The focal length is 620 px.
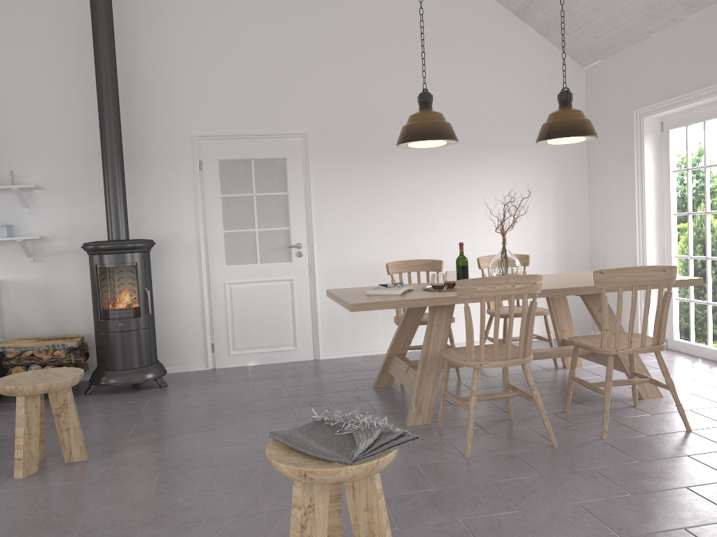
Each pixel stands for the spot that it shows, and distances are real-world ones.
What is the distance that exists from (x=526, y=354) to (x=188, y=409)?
234 centimetres

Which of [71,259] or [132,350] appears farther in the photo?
[71,259]

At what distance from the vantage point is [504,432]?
3.46 meters

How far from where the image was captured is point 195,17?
536 cm

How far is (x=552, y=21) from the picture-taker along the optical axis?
566 cm

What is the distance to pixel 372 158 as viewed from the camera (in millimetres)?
5714

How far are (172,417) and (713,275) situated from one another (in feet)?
13.7

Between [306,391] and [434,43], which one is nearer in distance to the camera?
[306,391]

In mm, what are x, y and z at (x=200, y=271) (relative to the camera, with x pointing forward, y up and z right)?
(5471, -28, -1391)

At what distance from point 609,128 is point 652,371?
2.34 meters

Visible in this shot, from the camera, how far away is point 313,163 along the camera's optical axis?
561cm

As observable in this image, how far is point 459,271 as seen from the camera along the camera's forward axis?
4.10 metres

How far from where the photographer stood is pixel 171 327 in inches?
215

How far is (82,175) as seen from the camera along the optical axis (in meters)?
5.25

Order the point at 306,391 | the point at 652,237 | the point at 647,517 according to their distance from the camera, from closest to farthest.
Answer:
the point at 647,517, the point at 306,391, the point at 652,237

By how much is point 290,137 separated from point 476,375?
3.18 meters

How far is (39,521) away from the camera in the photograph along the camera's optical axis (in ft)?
8.65

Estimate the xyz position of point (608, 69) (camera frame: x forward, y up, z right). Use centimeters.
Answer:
(568, 182, 229)

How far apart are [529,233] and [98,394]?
4100 millimetres

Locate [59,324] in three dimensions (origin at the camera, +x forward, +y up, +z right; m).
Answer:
(5.28, -0.47, -2.54)

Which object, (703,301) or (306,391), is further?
(703,301)

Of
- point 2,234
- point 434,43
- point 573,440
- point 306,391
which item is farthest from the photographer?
point 434,43

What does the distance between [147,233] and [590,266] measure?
13.9ft
